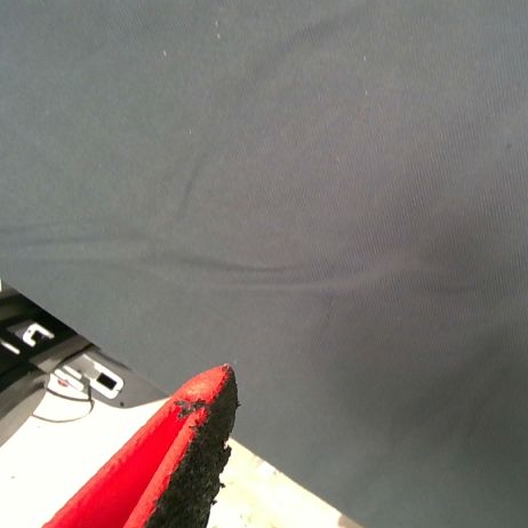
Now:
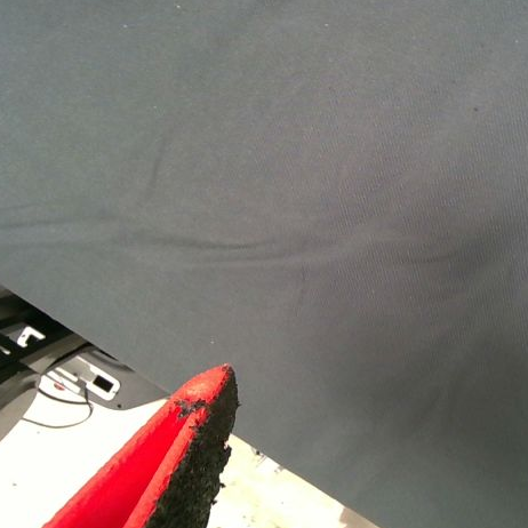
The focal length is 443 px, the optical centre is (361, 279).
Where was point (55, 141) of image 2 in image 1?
[89, 161]
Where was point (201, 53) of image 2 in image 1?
[239, 81]
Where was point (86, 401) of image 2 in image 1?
[89, 398]
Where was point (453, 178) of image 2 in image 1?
[482, 212]
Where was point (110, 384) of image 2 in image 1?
[113, 382]
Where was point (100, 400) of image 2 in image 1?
[103, 398]
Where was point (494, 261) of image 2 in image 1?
[519, 293]
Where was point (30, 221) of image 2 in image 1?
[60, 238]
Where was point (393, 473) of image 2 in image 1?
[409, 495]
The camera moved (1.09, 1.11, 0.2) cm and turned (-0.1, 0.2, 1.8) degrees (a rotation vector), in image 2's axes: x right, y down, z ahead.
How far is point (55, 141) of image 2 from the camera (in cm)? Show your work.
Match in image 1: (89, 161)
Lens distortion: too large to triangulate
Depth: about 17.9 cm
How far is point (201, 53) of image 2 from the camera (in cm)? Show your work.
Match in image 1: (239, 81)
Lens distortion: small
Corrected for the turn = (239, 81) rotated by (0.1, -0.2, -1.8) degrees = (231, 84)
Shift in y = 84 - 53 = 31 px
Pixels from centre = 84 - 279 = -195 px
Depth = (focal length * move down - pixels from centre * move ahead) / shift = (443 * 1.11 - (-195) * 0.2) / 31 = (491.73 - (-39)) / 31 = 530.73 / 31 = 17.1 cm
